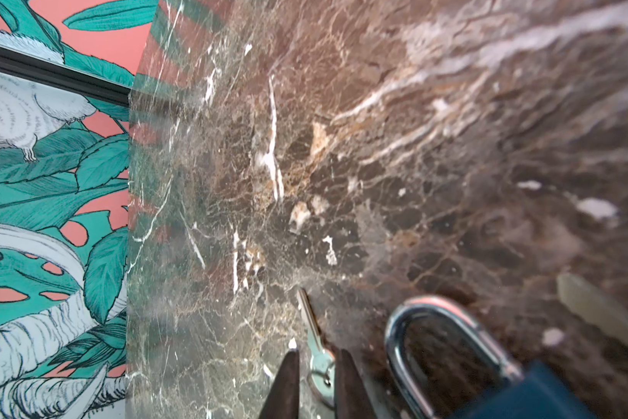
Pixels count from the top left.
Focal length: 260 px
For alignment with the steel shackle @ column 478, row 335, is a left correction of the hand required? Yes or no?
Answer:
No
